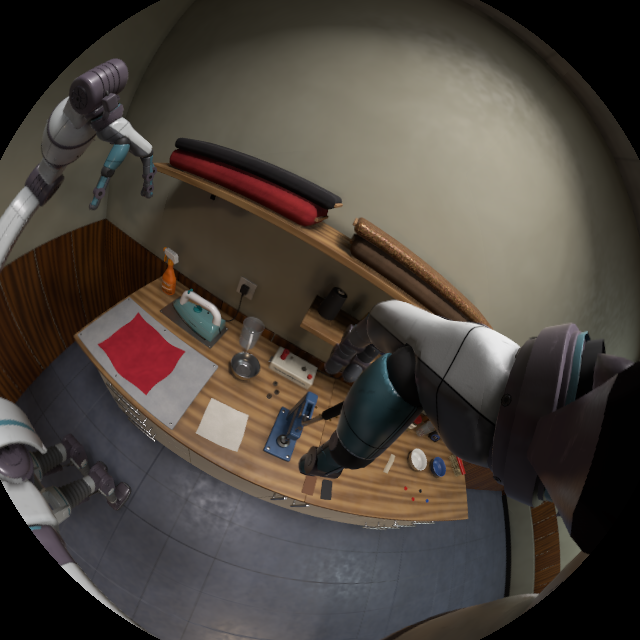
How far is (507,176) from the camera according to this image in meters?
0.433

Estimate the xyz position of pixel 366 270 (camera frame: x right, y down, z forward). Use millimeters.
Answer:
(114, -121, 511)

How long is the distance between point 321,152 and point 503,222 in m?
0.698

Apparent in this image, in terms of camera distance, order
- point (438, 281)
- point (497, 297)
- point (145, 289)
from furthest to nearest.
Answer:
1. point (145, 289)
2. point (497, 297)
3. point (438, 281)

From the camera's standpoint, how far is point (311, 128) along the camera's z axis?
1.725ft

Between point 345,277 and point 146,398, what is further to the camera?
point 345,277

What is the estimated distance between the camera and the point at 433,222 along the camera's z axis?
61.4 cm

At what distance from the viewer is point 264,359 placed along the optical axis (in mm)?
922

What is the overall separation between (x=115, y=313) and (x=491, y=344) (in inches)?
42.45

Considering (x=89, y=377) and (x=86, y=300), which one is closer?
(x=89, y=377)

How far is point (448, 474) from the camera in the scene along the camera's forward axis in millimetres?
872

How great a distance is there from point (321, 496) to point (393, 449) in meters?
0.461

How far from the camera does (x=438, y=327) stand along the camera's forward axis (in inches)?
3.30

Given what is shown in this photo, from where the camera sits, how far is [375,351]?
0.223 meters

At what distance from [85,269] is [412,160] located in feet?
6.725

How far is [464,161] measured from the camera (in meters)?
0.467

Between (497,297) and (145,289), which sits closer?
(497,297)

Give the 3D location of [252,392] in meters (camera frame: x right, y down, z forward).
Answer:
(-0.261, 0.281, 0.775)

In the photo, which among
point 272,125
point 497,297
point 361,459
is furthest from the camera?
point 497,297

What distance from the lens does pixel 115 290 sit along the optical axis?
3.845ft

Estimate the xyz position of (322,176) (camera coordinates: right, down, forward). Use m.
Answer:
(0.008, -0.484, 0.617)

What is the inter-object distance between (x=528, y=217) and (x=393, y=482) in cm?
123.4

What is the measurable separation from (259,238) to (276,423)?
702 mm
